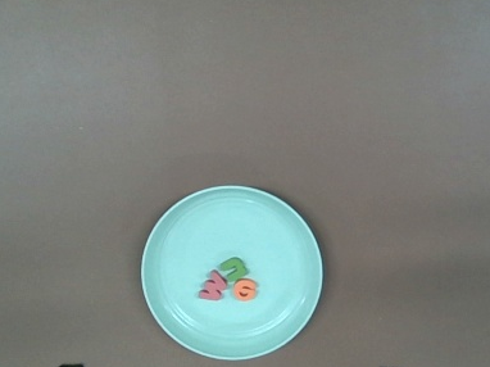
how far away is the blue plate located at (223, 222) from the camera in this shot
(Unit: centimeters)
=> 55.2 cm
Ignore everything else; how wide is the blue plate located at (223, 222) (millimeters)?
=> 198 mm
